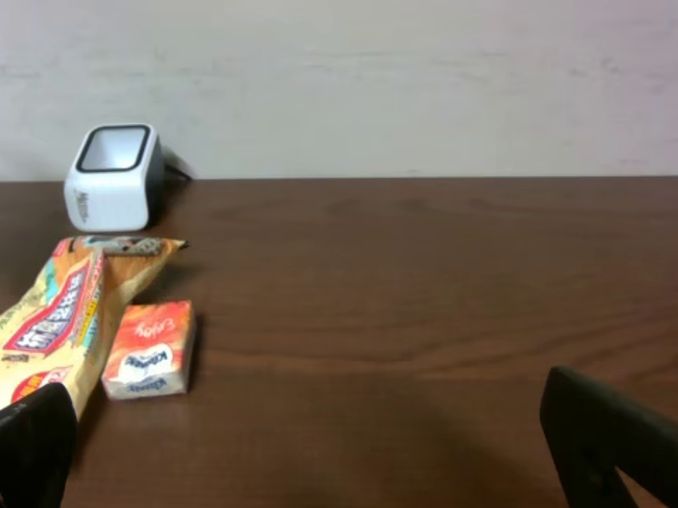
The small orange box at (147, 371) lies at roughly 0.29 m from the camera.
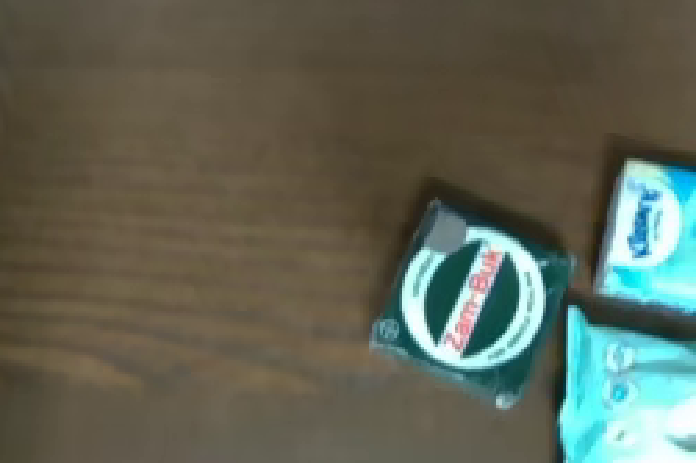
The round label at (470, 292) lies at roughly 0.35 m from the camera.
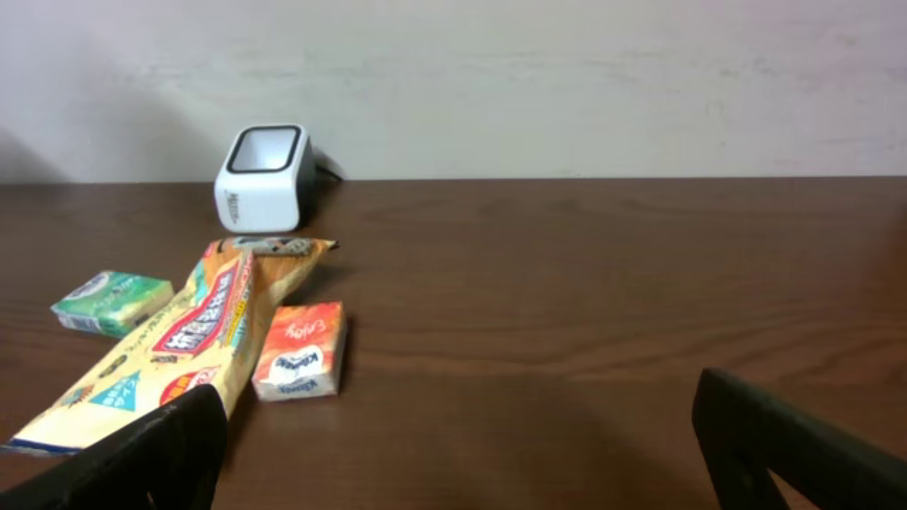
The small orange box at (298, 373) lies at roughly 0.29 m from the camera.
